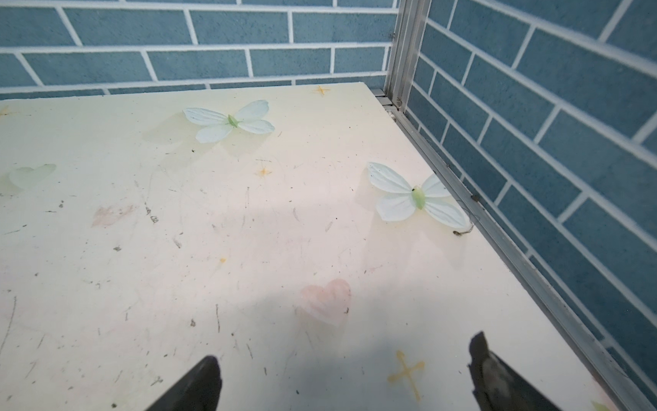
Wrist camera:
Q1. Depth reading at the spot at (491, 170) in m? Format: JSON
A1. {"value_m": 0.315}

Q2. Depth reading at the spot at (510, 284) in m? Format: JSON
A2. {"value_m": 0.199}

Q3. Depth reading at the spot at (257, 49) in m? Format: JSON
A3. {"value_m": 0.381}

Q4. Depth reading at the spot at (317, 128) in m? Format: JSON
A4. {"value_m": 0.338}

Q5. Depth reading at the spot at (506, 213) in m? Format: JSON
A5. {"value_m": 0.301}

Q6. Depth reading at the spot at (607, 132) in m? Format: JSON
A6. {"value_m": 0.199}

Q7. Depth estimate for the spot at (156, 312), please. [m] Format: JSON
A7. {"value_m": 0.175}

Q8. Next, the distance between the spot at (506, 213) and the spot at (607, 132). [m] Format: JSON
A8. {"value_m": 0.121}

